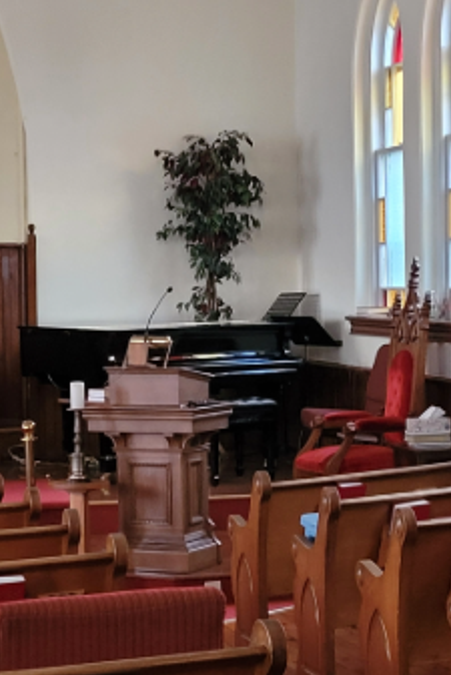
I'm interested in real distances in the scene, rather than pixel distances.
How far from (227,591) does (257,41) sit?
19.4ft

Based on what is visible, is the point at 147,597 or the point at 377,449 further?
the point at 377,449

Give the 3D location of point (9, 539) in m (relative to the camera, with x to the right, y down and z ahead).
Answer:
(-0.71, 0.66, 4.22)

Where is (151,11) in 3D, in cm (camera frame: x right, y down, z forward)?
(-60, -264, 1037)

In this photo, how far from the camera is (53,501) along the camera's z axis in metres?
7.93

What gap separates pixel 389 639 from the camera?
387cm

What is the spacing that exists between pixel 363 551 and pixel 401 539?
0.86 metres

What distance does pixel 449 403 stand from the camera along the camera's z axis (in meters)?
8.21

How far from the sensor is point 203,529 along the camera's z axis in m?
5.95

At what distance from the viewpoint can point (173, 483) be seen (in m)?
5.82

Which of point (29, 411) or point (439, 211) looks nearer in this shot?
point (439, 211)

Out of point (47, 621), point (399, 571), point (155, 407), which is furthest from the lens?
point (155, 407)

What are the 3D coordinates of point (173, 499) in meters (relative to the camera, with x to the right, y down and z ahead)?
(-0.23, 0.73, 5.82)

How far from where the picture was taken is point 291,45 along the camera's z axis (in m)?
10.7

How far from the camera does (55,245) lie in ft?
33.5

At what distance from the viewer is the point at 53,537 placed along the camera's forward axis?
13.8 feet

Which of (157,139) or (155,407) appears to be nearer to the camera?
(155,407)

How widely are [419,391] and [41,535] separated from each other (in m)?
4.19

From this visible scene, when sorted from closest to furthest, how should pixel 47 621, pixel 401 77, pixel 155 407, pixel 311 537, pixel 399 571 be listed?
pixel 47 621
pixel 399 571
pixel 311 537
pixel 155 407
pixel 401 77

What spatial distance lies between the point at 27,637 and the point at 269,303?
7.85m

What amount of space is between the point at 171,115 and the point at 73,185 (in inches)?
38.8

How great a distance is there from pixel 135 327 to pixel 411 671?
5.27m

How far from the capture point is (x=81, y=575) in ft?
12.3
